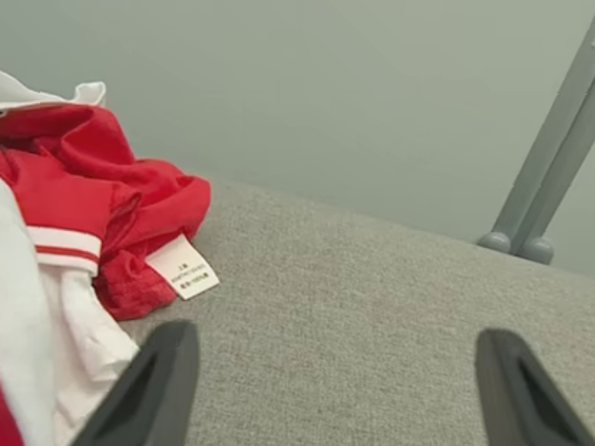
> If you stretched a string from the spot at pixel (x=156, y=59) straight to the spot at pixel (x=30, y=217), how long would it be?
I get 0.445 m.
> From this vantage point, how far off is the spot at pixel (x=142, y=263)?
0.290 m.
> Kindly provide the distance between the spot at pixel (x=264, y=238) and the spot at pixel (x=142, y=263).
Around 0.095 m, point to point.
> Tell me how far it is between the spot at pixel (x=88, y=323) and the spot at pixel (x=374, y=293).
Just about 0.155 m.
> Depth-wise, how much farther is the spot at pixel (x=156, y=59) than the spot at pixel (x=30, y=217)?
About 0.418 m.
